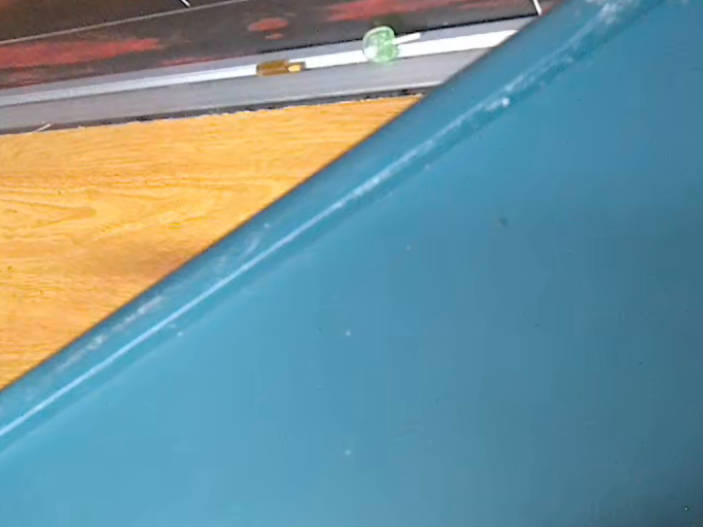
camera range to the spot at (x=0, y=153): 23.7 in
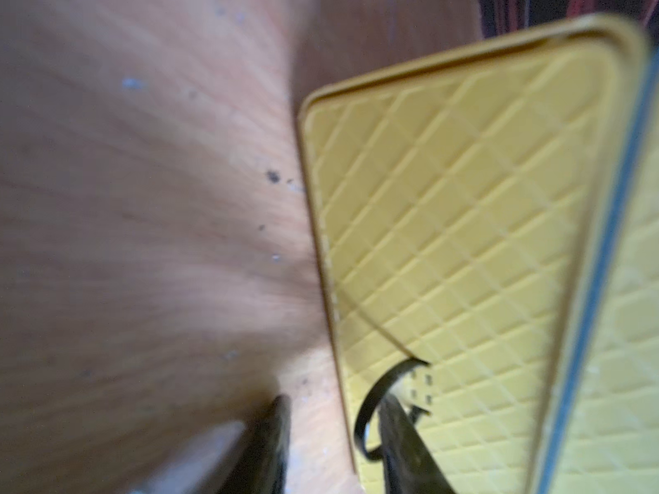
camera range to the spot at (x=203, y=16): 2.5 in
